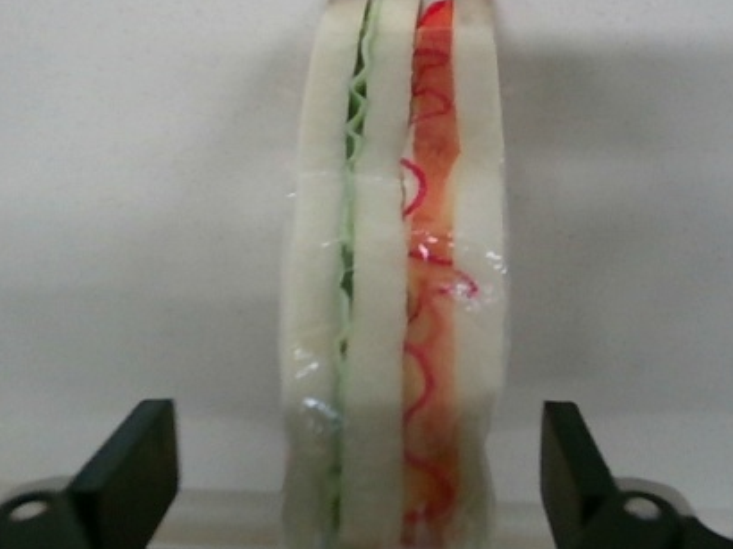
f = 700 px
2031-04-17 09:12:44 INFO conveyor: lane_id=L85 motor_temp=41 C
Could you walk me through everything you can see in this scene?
A sandwich-like item in clear plastic wrap sits against a plain whitish background, with pale layers around a green wavy filling and an orange-red filling with red curls. Two dark gripper fingers reach in from the lower left and lower right corners.

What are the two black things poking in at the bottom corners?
Gripper fingers

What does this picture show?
It shows a plastic-wrapped sandwich, possibly a replica, between the two dark fingers of a gripper against a whitish background.

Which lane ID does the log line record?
The log line records lane ID L85.

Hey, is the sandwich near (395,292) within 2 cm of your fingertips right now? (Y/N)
N

